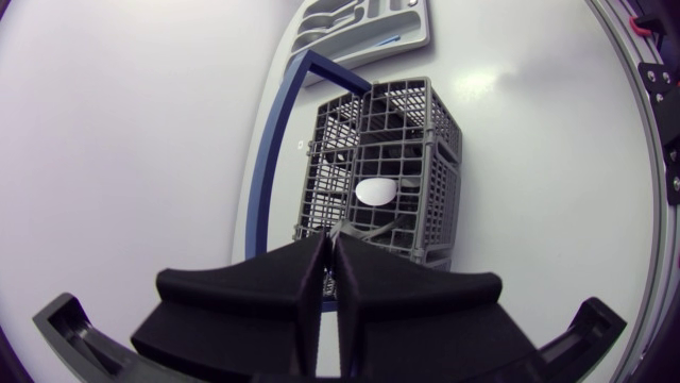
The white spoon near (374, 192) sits 17 cm from the camera.
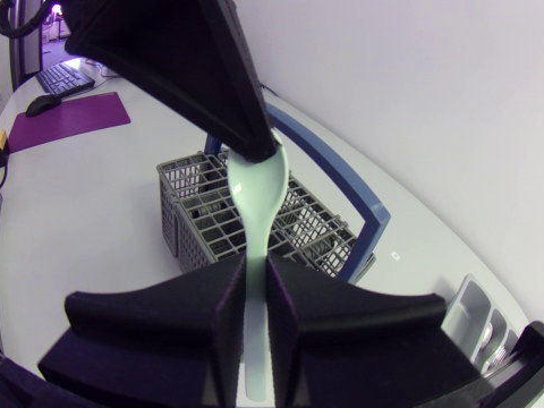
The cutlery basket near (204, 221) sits 23 cm from the camera.
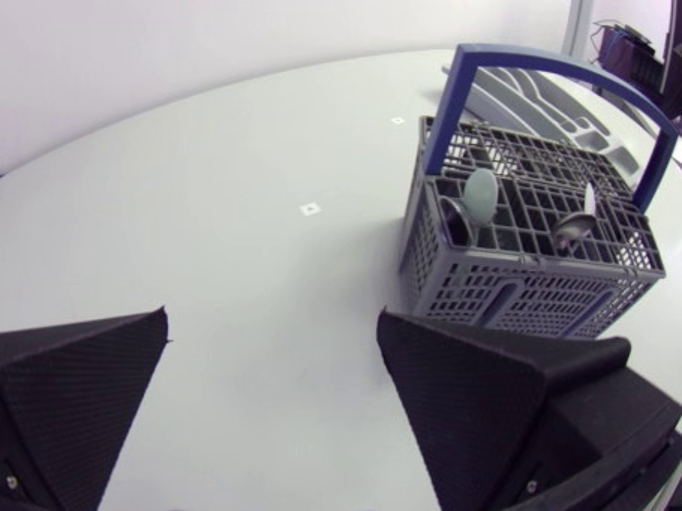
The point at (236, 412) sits 23 cm from the camera.
